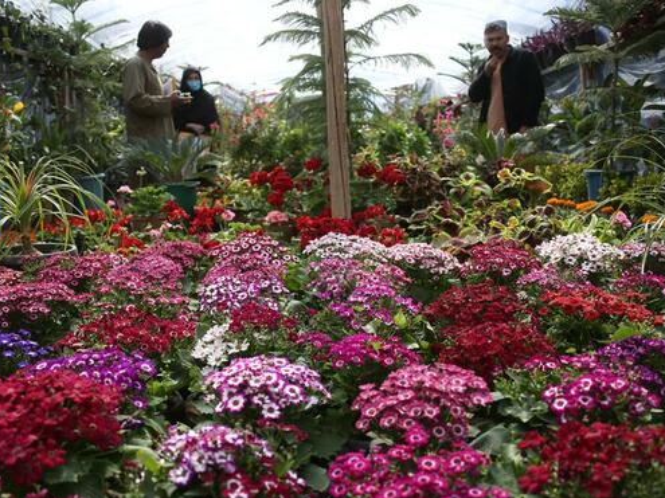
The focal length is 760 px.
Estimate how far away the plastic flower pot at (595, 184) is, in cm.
655.1
